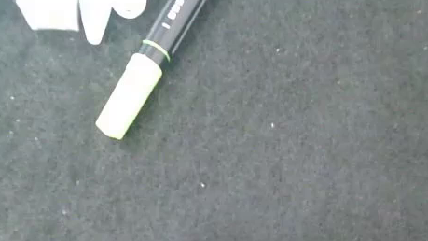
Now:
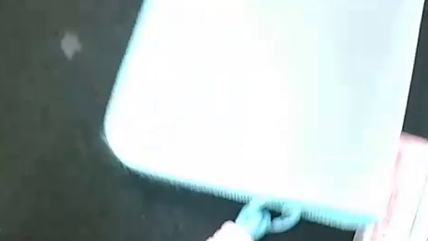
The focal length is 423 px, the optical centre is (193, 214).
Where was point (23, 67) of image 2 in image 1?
out of view
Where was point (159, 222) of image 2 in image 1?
out of view
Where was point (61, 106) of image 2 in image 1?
out of view
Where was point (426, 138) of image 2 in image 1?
out of view
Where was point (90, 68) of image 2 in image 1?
out of view
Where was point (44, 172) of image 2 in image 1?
out of view
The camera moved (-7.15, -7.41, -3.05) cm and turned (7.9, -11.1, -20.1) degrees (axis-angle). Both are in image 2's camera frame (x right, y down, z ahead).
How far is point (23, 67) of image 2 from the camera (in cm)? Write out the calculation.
Match in image 1: out of view, so can't triangulate
Estimated depth ≈ 23.0 cm
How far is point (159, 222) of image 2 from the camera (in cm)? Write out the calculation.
Match in image 1: out of view, so can't triangulate
Estimated depth ≈ 20.2 cm
